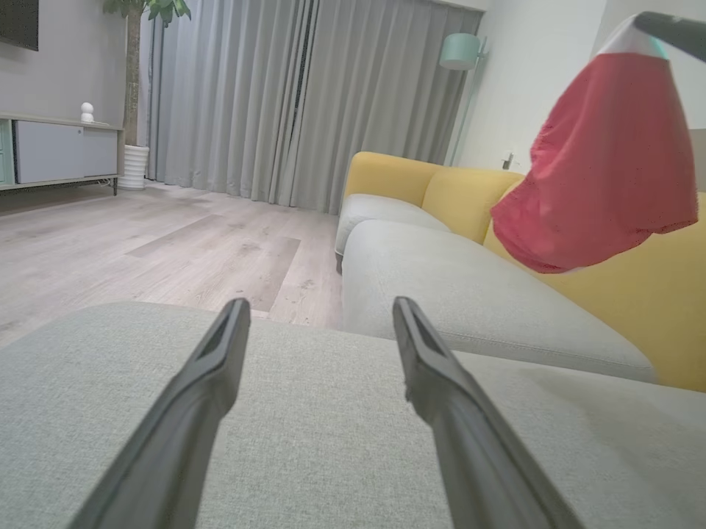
* **pixel (413, 214) depth from viewpoint:** 214 centimetres
* **the yellow sofa at (694, 294) distance from lens:** 74 centimetres
* **closest to lens, pixel (119, 492) or pixel (369, 214):** pixel (119, 492)
